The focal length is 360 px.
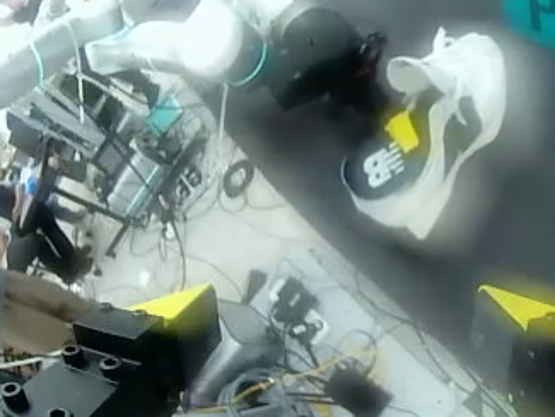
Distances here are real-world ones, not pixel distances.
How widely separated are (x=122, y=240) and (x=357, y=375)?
1978mm

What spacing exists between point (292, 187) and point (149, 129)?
2.106 meters

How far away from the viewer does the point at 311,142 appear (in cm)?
56.3

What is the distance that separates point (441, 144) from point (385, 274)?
0.171 meters

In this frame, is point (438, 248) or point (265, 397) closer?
point (438, 248)

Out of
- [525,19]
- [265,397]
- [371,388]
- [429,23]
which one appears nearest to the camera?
[525,19]

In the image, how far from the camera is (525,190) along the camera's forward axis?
0.335m

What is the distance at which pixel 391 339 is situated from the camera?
100.9cm

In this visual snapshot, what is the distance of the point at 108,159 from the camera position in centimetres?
202.2

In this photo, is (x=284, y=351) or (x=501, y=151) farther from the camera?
(x=284, y=351)

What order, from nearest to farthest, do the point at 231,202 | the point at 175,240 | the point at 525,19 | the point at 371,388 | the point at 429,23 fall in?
the point at 525,19, the point at 429,23, the point at 371,388, the point at 231,202, the point at 175,240

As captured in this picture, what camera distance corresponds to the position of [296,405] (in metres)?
1.078

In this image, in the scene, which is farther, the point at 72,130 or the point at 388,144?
the point at 72,130

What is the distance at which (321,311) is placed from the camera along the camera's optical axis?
117.0cm

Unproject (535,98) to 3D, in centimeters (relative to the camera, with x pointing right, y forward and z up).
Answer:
(31.9, 35.1, 13.3)

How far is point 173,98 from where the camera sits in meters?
2.420

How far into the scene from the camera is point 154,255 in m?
2.118

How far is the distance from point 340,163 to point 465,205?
0.643 ft

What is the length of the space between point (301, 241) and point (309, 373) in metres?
0.541

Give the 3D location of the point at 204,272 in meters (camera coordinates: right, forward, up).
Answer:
(-0.375, 1.778, -0.323)

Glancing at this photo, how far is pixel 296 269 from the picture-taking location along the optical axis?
1.345 m

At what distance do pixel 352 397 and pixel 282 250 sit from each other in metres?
0.681

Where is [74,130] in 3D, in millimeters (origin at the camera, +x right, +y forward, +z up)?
(-1335, 2029, 439)
